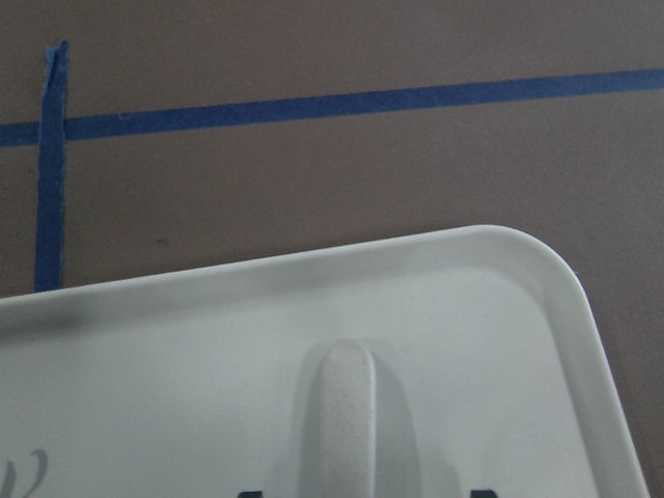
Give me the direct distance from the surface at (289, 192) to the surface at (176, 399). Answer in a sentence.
Measured in 3D, the distance from the surface at (289, 192) to the surface at (176, 399) is 8.6 cm.
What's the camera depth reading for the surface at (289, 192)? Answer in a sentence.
In camera coordinates, the surface at (289, 192) has a depth of 18.9 cm.
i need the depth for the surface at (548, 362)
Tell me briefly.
The surface at (548, 362) sits 17.4 cm from the camera.
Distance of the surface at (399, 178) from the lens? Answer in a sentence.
The camera is separated from the surface at (399, 178) by 19.3 cm.
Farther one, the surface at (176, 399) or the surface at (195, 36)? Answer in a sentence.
Between the surface at (176, 399) and the surface at (195, 36), the object deeper in the scene is the surface at (195, 36).
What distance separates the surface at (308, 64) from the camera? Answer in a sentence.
From where the picture was taken, the surface at (308, 64) is about 20.6 cm away.
